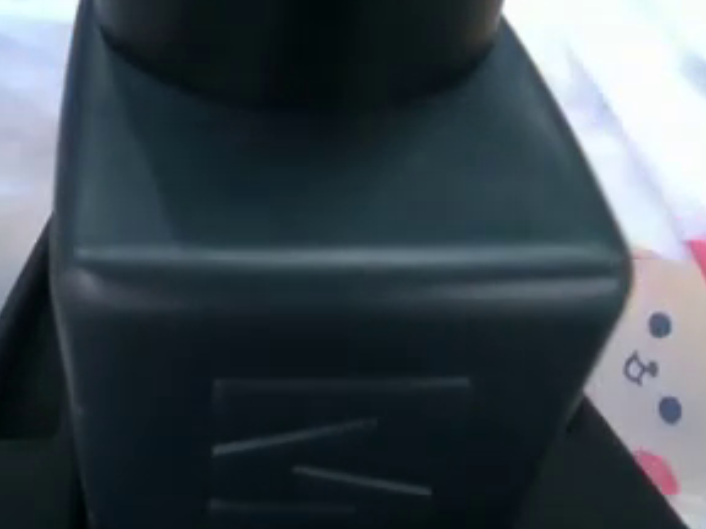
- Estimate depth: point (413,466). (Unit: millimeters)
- 64 mm
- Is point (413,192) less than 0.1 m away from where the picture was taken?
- Yep
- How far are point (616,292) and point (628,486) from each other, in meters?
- 0.035 m
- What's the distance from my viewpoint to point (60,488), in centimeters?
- 7.1 cm
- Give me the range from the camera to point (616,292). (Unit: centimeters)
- 5.6 cm
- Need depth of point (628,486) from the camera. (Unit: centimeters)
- 8.4 cm
